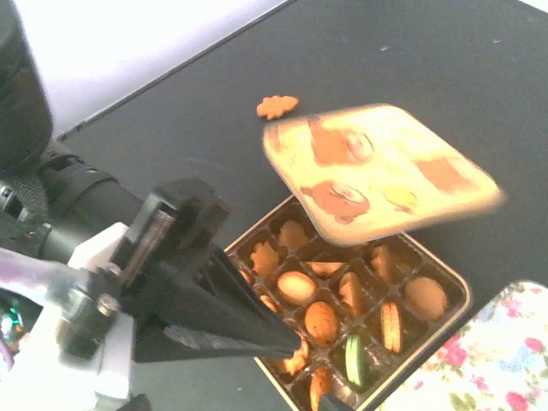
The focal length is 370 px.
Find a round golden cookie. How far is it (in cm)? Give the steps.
Location: (425, 294)
Edge pixels: (415, 309), (440, 284)
Size in pixels = sqrt((440 - 415)^2 + (309 - 284)^2) = 35 px
Actual size ≈ 3.1 cm
Depth = focal length * actual size / size in pixels = 370 * 3.1 / 35 = 32.8 cm
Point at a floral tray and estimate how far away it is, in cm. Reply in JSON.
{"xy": [508, 366], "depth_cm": 32.2}
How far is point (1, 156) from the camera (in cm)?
13.7
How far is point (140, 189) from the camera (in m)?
0.505
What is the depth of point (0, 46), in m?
0.112
